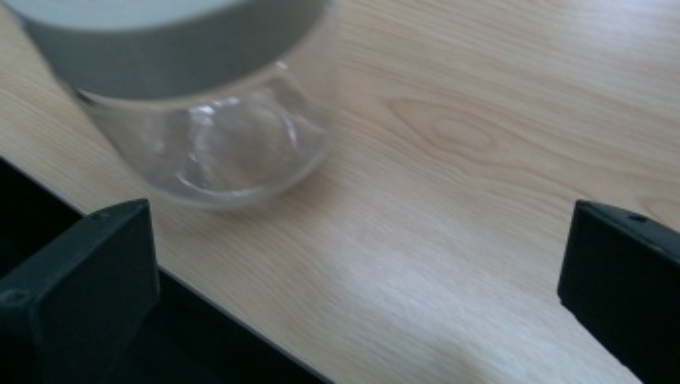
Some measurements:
1. distance from the point at (x=225, y=355) to the point at (x=675, y=146)? I need it in centimetres.
17.9 centimetres
2. Measure how far the point at (x=468, y=128) and the jar at (x=186, y=73) are from each other. I need it in centimetres.
12.0 centimetres
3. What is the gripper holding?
nothing
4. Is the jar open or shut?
shut
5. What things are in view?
A clear jar with a grey lid on a light wood-grain table, and two dark gripper fingers.
